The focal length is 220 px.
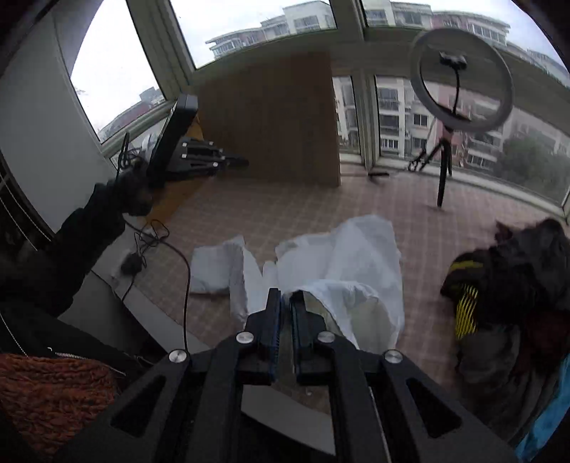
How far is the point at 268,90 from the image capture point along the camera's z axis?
0.553 metres

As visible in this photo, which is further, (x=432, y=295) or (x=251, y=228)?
(x=251, y=228)

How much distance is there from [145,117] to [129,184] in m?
0.628

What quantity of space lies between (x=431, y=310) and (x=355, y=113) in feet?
1.983

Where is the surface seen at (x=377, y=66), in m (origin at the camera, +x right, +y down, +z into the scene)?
(0.238, -0.443, 0.401)

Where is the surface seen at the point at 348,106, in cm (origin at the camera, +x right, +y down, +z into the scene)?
(20.3, -42.3, 59.3)

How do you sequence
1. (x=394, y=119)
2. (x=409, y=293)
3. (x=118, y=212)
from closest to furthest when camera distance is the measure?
1. (x=118, y=212)
2. (x=409, y=293)
3. (x=394, y=119)

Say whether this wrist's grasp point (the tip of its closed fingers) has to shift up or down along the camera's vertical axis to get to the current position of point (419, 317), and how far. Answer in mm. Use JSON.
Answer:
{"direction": "down", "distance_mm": 117}

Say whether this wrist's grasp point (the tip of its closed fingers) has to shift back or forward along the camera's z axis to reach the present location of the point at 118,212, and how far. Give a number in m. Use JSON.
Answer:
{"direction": "forward", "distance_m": 0.145}

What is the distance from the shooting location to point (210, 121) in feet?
2.392

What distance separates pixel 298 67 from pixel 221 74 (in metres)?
0.292

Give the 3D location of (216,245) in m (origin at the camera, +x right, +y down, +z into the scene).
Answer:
(-0.202, 0.023, 0.614)

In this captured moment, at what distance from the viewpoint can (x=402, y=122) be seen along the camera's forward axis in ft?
1.797

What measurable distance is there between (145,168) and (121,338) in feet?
2.831

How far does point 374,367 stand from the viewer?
2.44 inches

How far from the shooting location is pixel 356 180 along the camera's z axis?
64.5 centimetres

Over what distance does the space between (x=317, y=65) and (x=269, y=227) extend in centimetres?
47.5

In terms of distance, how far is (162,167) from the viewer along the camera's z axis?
23.2 centimetres

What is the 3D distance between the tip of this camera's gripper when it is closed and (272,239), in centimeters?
44.7

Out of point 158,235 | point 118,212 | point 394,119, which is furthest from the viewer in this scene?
point 158,235

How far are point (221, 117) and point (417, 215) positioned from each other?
0.723 metres

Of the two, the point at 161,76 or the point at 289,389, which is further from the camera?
the point at 161,76

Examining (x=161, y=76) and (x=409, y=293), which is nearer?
(x=409, y=293)

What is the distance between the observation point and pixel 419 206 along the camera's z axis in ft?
1.688

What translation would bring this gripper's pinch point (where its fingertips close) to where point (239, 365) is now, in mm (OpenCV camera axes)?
(-17, 7, -65)

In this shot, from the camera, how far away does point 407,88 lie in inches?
17.85

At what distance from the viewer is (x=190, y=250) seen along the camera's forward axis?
630 mm
